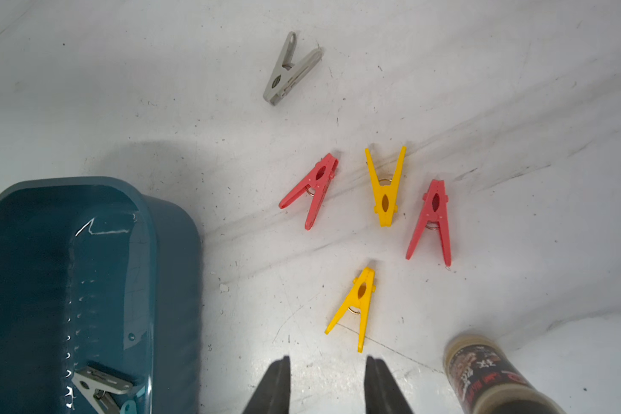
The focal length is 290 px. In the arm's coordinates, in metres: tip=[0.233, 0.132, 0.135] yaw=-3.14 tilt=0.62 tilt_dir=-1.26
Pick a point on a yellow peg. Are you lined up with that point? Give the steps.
Yellow peg: at (356, 306)
Where the gripper would land if it went straight down: (363, 308)
Error right in the picture: about -0.005 m
Error up in the picture: about 0.001 m
Picture right, in the arm's axes = (cos(yaw), sin(yaw)) = (cos(-3.14), sin(-3.14)) = (-1.000, -0.002)
Picture up, in the arm's axes = (-sin(yaw), cos(yaw)) = (0.002, -1.000)
Move = error right * picture right + error up * picture up = -0.005 * (-1.000, -0.002) + 0.001 * (0.002, -1.000) = (0.005, -0.001) m
Goal = tip + move = (0.233, 0.132) + (0.005, -0.001) = (0.238, 0.131) m
Length of the move = sqrt(0.005^2 + (-0.001)^2) = 0.005 m
Lined up (within 0.02 m)? 0.005 < 0.02, so yes
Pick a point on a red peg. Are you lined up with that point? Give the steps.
Red peg: at (313, 191)
Where the gripper would land if it went straight down: (363, 308)
Error right in the picture: about -0.040 m
Error up in the picture: about 0.082 m
Picture right, in the arm's axes = (cos(yaw), sin(yaw)) = (cos(-3.14), sin(-3.14)) = (-1.000, -0.002)
Picture up, in the arm's axes = (-sin(yaw), cos(yaw)) = (0.002, -1.000)
Move = error right * picture right + error up * picture up = -0.040 * (-1.000, -0.002) + 0.082 * (0.002, -1.000) = (0.040, -0.082) m
Goal = tip + move = (0.233, 0.132) + (0.040, -0.082) = (0.273, 0.050) m
Length of the move = sqrt(0.040^2 + (-0.082)^2) = 0.091 m
Lined up (within 0.02 m)? 0.091 >= 0.02, so no
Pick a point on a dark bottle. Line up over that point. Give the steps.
Dark bottle: at (500, 398)
Where the gripper would land if it went straight down: (363, 308)
Error right in the picture: about 0.066 m
Error up in the picture: about -0.021 m
Picture right, in the arm's axes = (cos(yaw), sin(yaw)) = (cos(-3.14), sin(-3.14)) = (-1.000, -0.002)
Picture up, in the arm's axes = (-sin(yaw), cos(yaw)) = (0.002, -1.000)
Move = error right * picture right + error up * picture up = 0.066 * (-1.000, -0.002) + (-0.021) * (0.002, -1.000) = (-0.066, 0.021) m
Goal = tip + move = (0.233, 0.132) + (-0.066, 0.021) = (0.167, 0.153) m
Length of the move = sqrt((-0.066)^2 + 0.021^2) = 0.069 m
Lined up before the move (within 0.02 m)? 0.069 >= 0.02, so no
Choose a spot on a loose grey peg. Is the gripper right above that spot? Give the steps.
Loose grey peg: at (289, 72)
Where the gripper would land if it went straight down: (363, 308)
Error right in the picture: about -0.060 m
Error up in the picture: about 0.174 m
Picture right, in the arm's axes = (cos(yaw), sin(yaw)) = (cos(-3.14), sin(-3.14)) = (-1.000, -0.002)
Picture up, in the arm's axes = (-sin(yaw), cos(yaw)) = (0.002, -1.000)
Move = error right * picture right + error up * picture up = -0.060 * (-1.000, -0.002) + 0.174 * (0.002, -1.000) = (0.060, -0.174) m
Goal = tip + move = (0.233, 0.132) + (0.060, -0.174) = (0.293, -0.042) m
Length of the move = sqrt(0.060^2 + (-0.174)^2) = 0.184 m
Lined up (within 0.02 m)? 0.184 >= 0.02, so no
